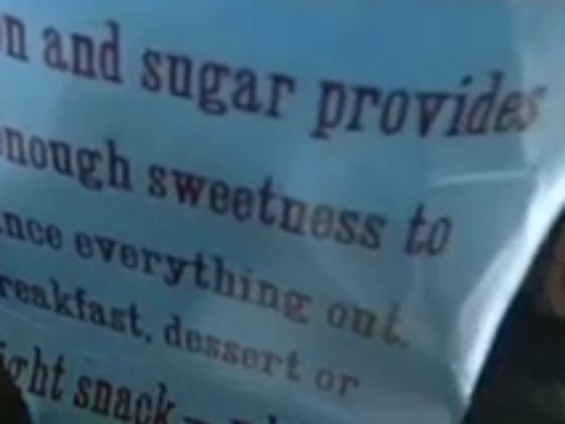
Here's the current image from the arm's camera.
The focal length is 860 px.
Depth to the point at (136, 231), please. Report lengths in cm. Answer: 6.4 centimeters.
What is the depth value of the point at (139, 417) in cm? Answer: 7.2 centimeters.
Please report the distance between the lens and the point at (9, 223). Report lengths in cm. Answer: 6.5 centimeters.
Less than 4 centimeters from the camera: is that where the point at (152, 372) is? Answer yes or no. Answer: No.
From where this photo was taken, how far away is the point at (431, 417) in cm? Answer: 7.0 centimeters.
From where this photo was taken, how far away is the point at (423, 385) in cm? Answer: 6.9 centimeters.
